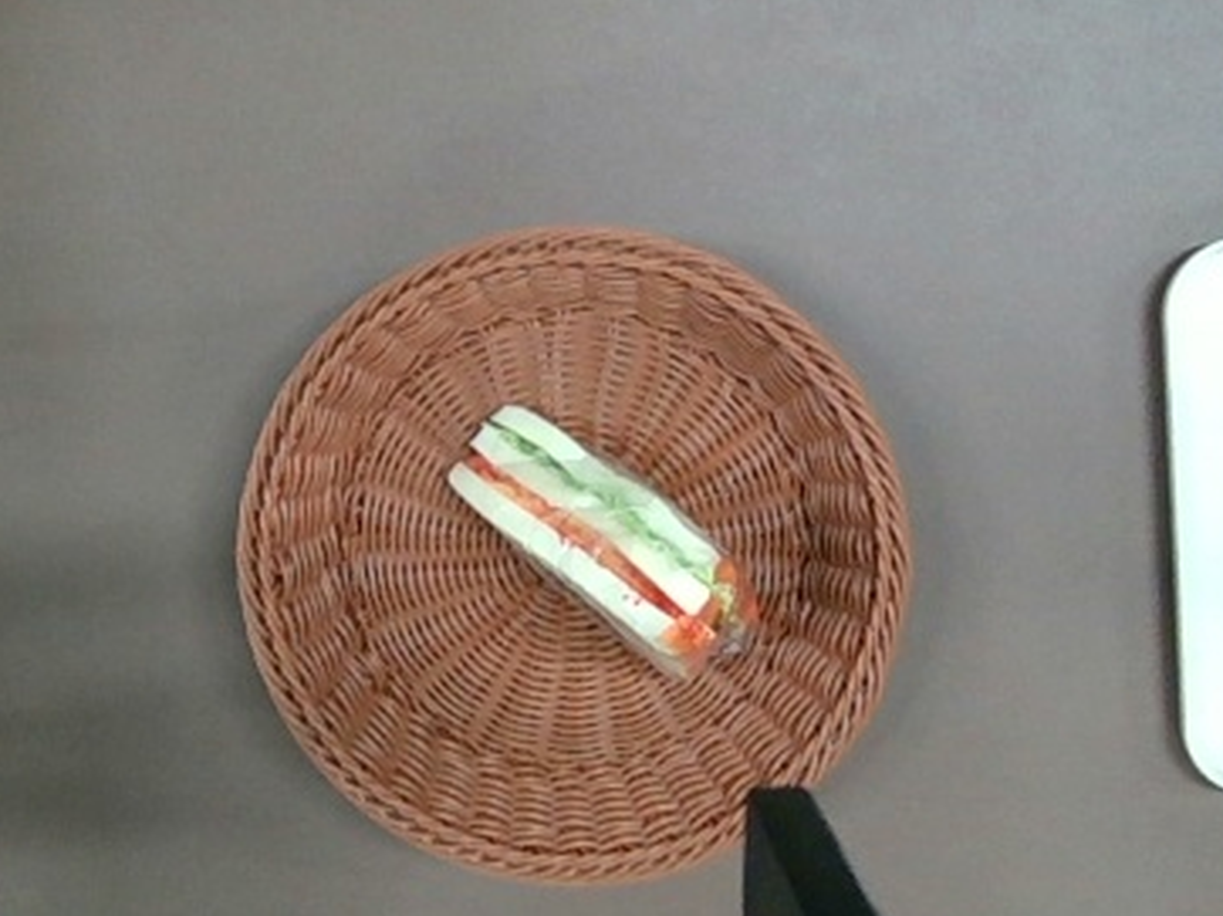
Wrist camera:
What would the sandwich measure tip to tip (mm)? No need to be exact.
I'd put the sandwich at 145 mm.
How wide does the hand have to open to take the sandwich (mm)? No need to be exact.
roughly 51 mm
